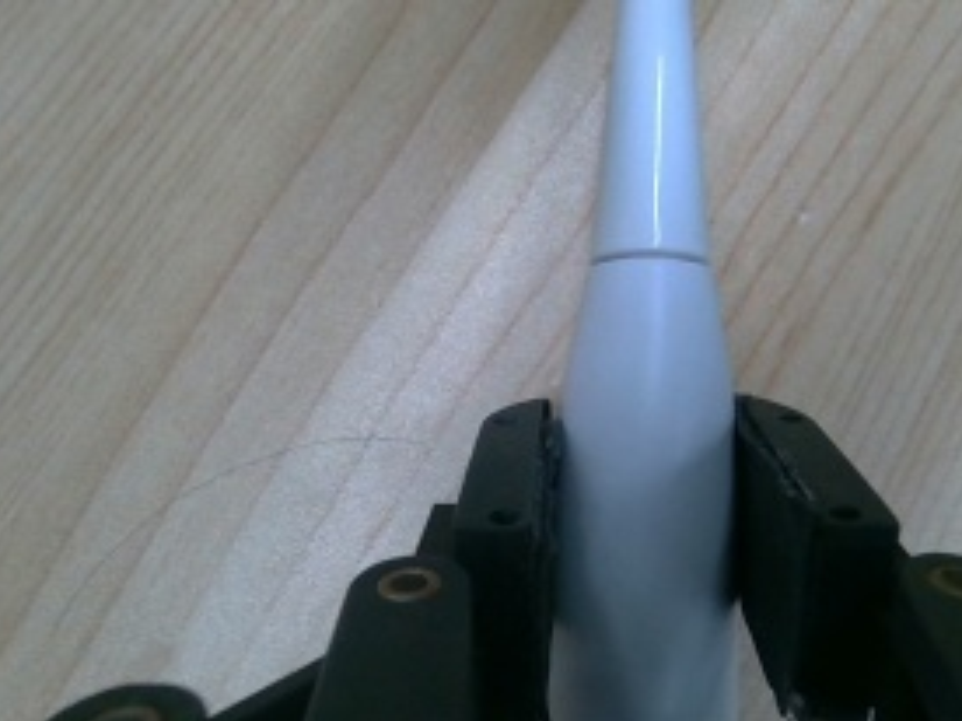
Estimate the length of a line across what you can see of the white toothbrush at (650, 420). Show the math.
Actual size ~ 2.0 cm
Edges: (562, 418), (733, 423)
Size in the image = sqrt((733 - 562)**2 + (423 - 418)**2) = 171 px
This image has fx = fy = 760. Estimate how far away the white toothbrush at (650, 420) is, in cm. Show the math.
Depth = focal length * actual size / size in the image = 760 * 2.0 / 171 = 8.9 cm
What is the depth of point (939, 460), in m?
0.114
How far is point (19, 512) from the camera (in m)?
0.110
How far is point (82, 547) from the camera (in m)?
0.111
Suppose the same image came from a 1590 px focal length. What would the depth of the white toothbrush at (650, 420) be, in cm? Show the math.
Depth = focal length * actual size / size in the image = 1590 * 2.0 / 171 = 18.6 cm
